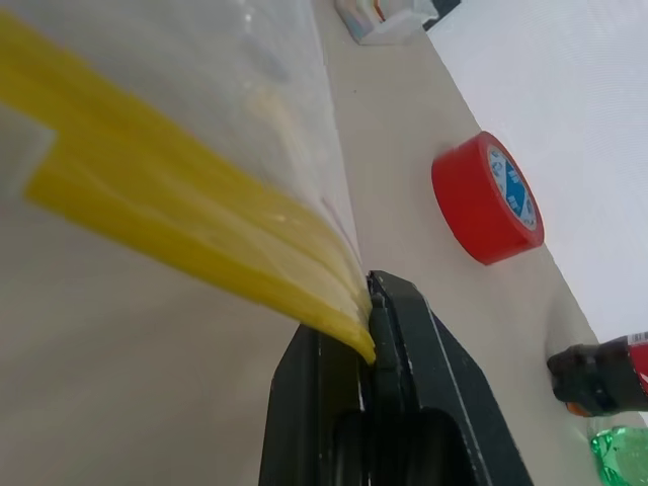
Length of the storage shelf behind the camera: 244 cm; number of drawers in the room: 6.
### Find the distance between the yellow seal strip at x=182, y=238 and the camera.
7.7cm

### What's the camera's distance to point x=447, y=201?
35.8cm

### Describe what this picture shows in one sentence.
A black gripper pinches the yellow edge of a clear plastic bag over a pale surface, with a red roll of tape, a dark bottle lying on its side and a few other items nearby.

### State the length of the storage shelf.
The storage shelf is 244 cm long.

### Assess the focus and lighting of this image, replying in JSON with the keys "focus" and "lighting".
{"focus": "somewhat soft, with little fine detail", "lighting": "fairly even, with soft shadows"}

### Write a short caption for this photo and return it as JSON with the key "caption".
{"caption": "A black gripper holding a clear plastic bag by its yellow edge above a pale surface"}

